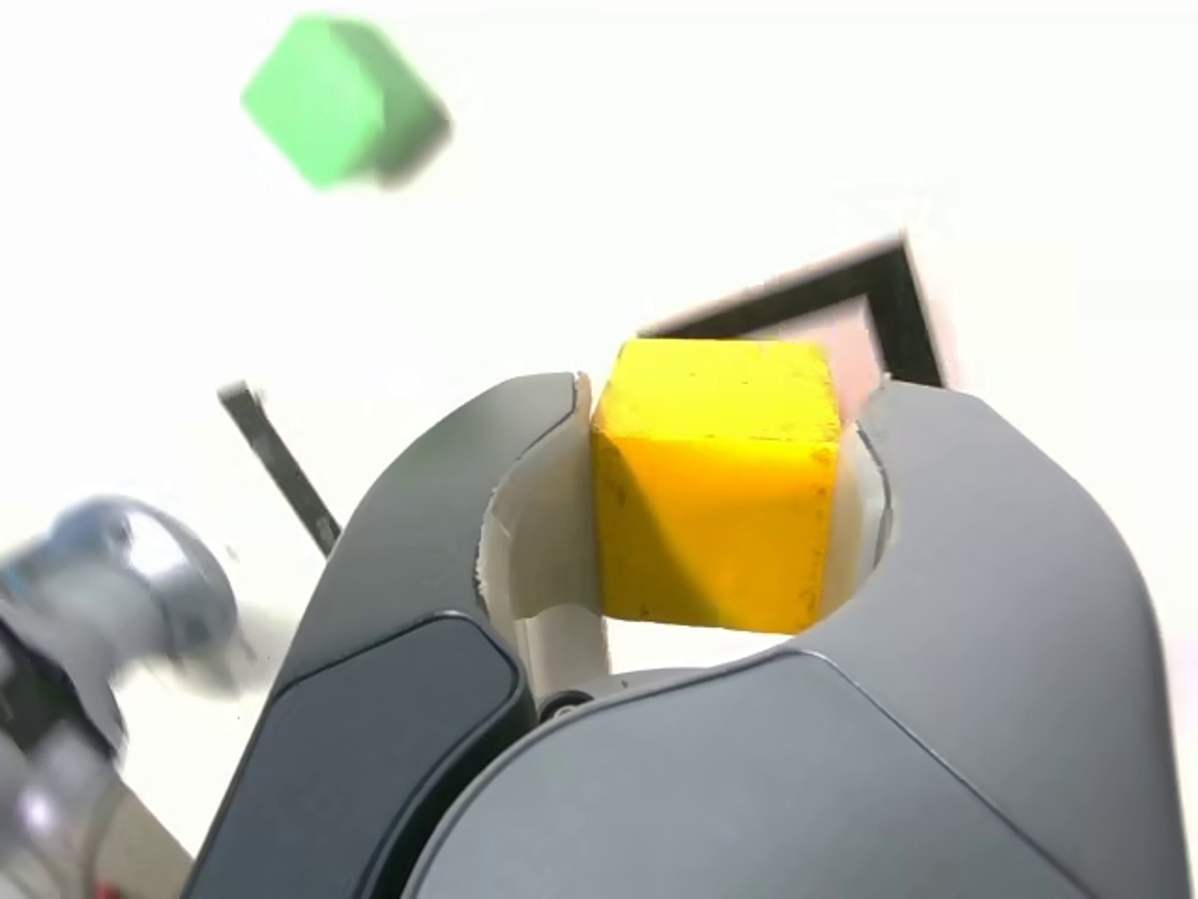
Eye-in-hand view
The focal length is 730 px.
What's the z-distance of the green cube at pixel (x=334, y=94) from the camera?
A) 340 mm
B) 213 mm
B
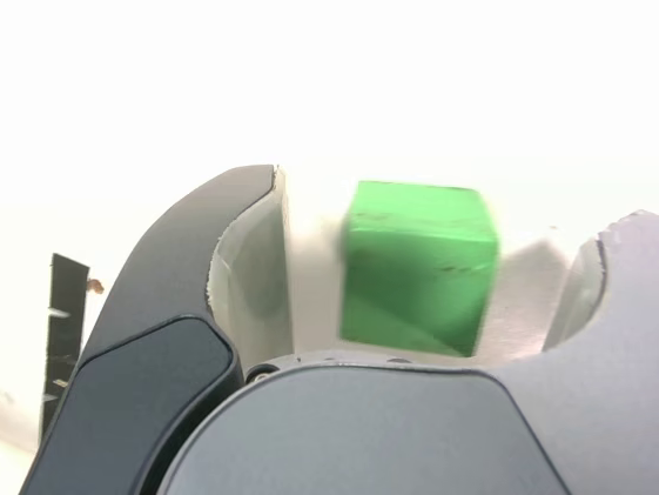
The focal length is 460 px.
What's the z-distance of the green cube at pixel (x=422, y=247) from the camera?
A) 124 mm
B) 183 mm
A
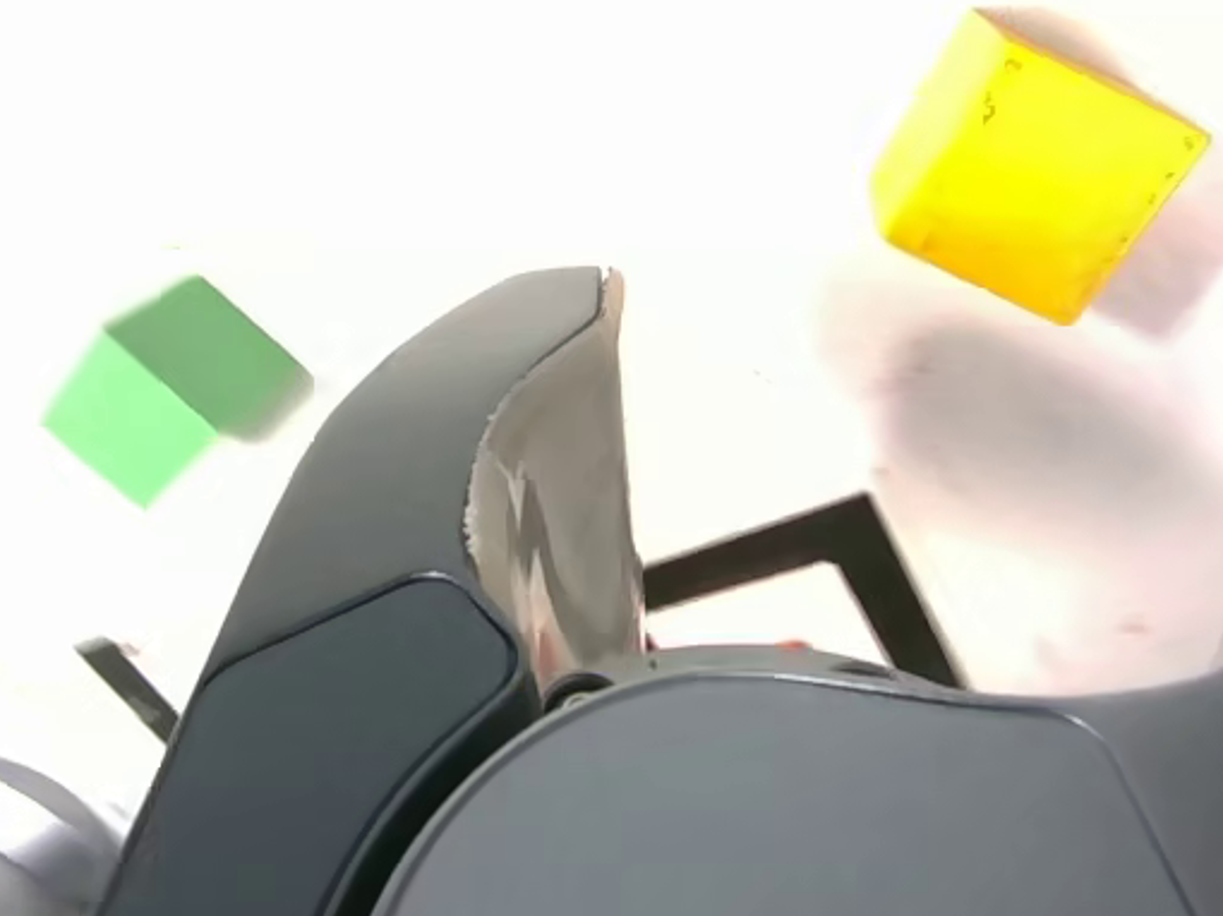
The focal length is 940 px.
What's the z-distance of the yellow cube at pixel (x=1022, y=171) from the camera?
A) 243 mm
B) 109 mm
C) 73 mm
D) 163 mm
D
